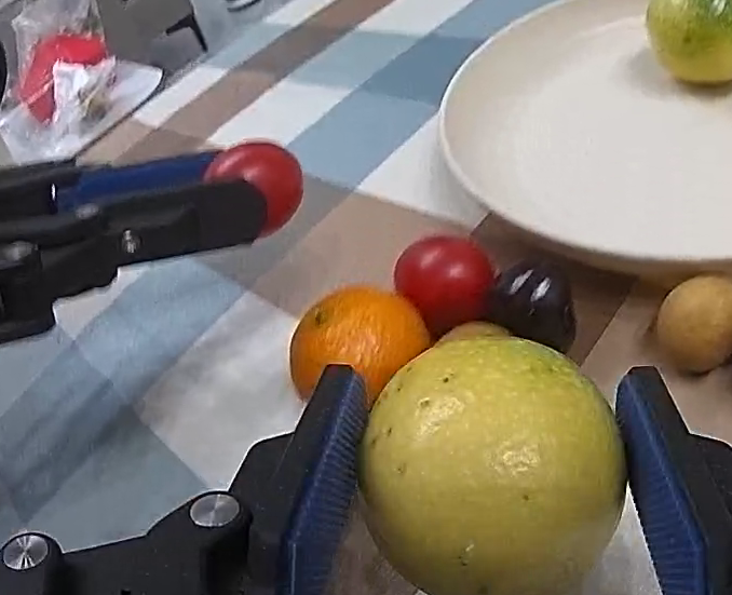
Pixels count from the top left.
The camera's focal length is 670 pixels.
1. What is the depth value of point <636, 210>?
approx. 210 mm
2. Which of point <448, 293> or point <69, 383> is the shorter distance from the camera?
point <448, 293>
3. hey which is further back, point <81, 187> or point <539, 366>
point <81, 187>
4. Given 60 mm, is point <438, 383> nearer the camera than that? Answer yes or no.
no
